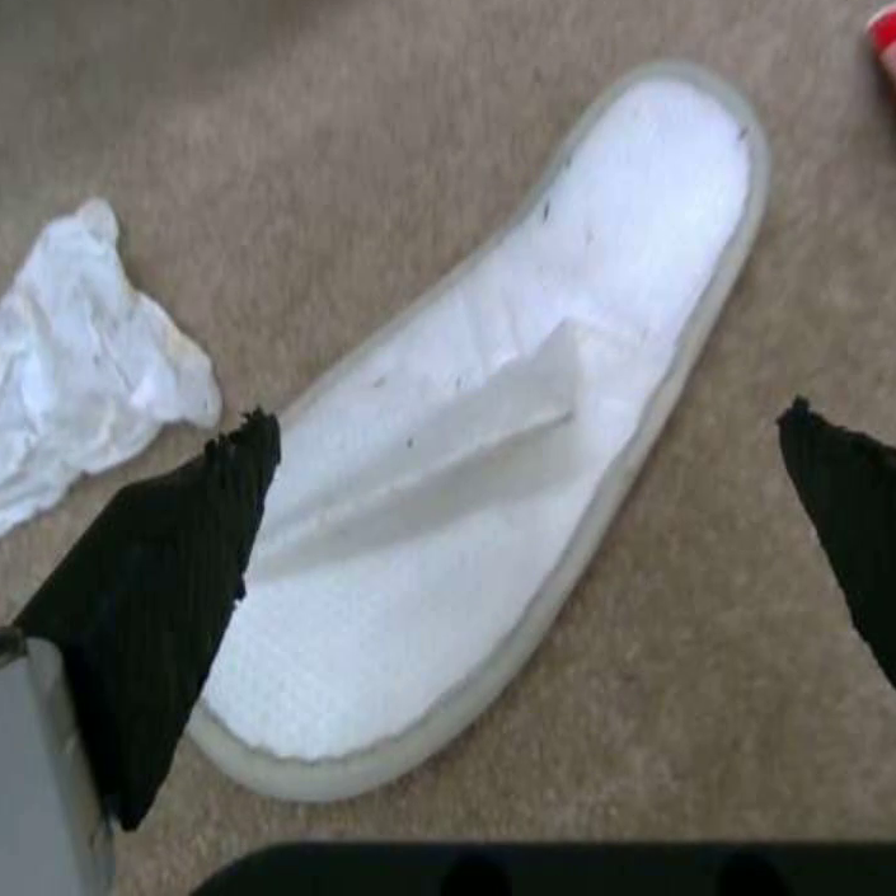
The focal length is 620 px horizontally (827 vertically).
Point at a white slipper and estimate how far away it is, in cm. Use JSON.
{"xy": [483, 465], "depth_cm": 19.2}
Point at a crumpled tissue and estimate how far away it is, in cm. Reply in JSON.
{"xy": [75, 364], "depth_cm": 24.6}
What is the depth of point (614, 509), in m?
0.203
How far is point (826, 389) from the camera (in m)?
0.225
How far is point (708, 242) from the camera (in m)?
0.225
